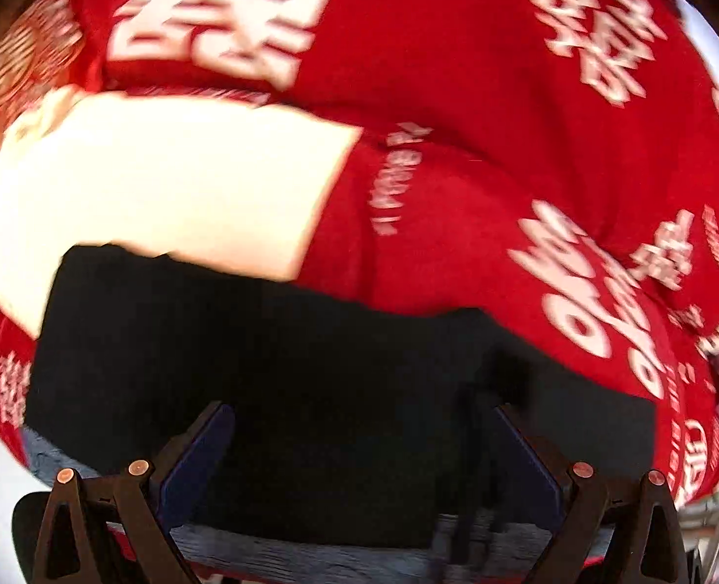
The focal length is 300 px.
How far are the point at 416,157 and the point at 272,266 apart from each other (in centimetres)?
28.6

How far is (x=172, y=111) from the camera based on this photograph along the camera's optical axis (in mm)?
257

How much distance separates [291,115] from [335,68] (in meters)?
0.087

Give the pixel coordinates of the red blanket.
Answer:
(454,128)

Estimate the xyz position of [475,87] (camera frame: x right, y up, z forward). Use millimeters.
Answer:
(146, 263, 301)

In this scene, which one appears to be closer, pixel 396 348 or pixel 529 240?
pixel 396 348

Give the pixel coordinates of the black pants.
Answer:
(307,373)

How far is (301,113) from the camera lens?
320mm

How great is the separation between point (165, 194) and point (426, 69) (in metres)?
0.324

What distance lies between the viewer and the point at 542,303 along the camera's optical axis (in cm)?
27.6

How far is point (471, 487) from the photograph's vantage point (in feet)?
0.502

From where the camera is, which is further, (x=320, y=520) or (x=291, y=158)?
(x=291, y=158)

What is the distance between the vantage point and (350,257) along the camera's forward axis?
0.257m

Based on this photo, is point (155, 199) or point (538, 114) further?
point (538, 114)

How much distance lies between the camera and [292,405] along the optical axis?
5.85 inches

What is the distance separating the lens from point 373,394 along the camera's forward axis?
0.163m

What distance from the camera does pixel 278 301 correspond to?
169 millimetres

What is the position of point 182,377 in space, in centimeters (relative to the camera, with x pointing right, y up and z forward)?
(-9.3, -4.3, 13.4)

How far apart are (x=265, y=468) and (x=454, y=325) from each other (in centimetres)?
14.5
